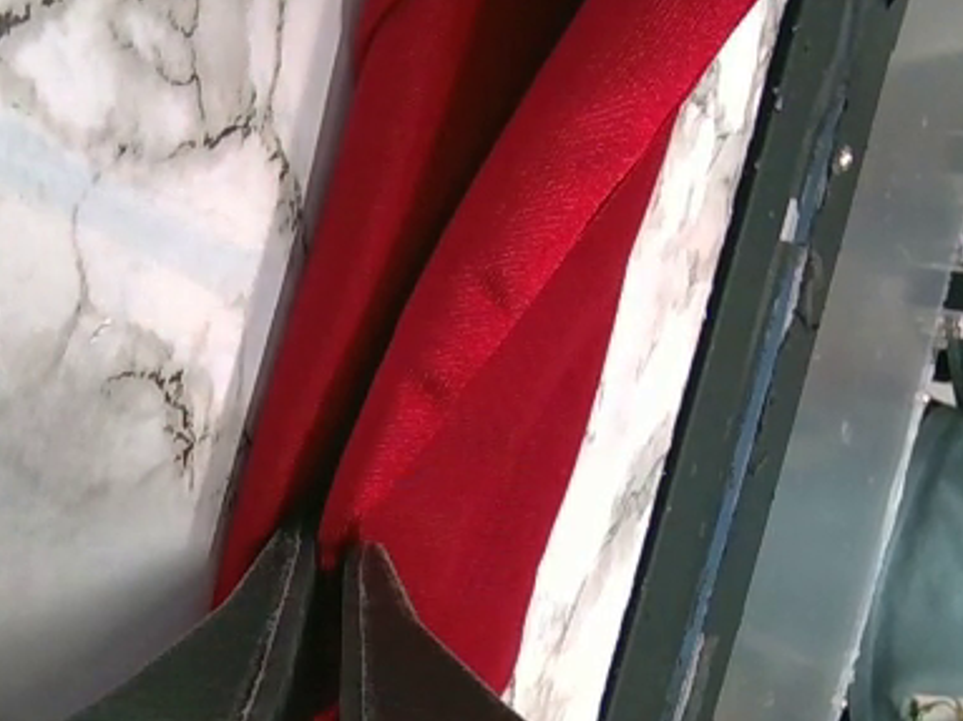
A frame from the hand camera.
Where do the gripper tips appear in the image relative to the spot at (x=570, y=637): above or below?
above
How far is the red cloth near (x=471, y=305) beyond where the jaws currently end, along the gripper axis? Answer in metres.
0.020 m
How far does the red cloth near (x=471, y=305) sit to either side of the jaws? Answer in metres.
0.019 m to the right
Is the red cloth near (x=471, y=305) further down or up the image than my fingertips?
up
